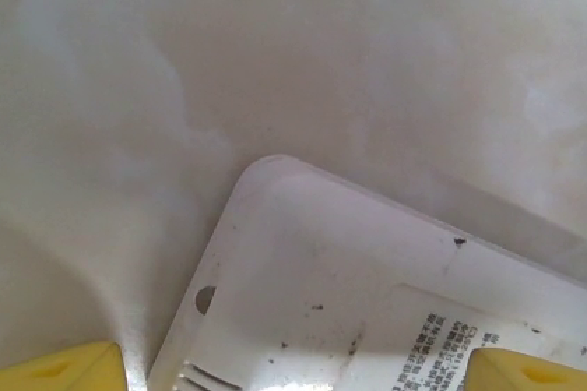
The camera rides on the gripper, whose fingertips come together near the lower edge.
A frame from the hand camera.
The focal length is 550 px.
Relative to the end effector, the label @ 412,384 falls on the right.
